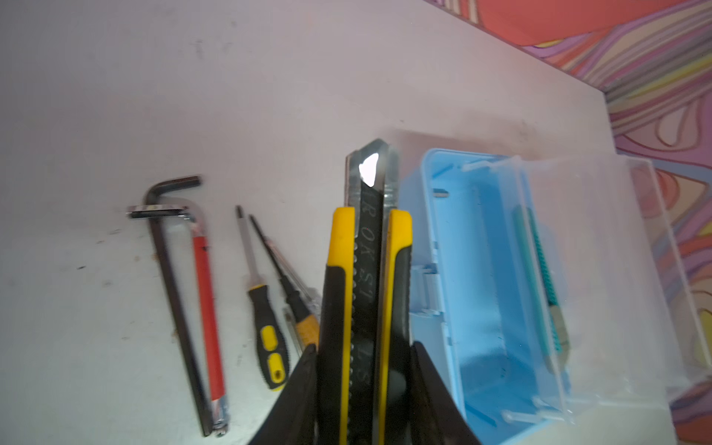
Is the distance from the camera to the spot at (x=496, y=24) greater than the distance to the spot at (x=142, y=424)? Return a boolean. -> True
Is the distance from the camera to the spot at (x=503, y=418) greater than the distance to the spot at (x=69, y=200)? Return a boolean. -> True
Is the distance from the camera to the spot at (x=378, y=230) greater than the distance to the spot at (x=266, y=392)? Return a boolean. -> False
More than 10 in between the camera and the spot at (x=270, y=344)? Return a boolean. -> False
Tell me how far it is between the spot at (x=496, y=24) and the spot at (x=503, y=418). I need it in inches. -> 23.7
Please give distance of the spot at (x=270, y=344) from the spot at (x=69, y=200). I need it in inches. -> 7.7
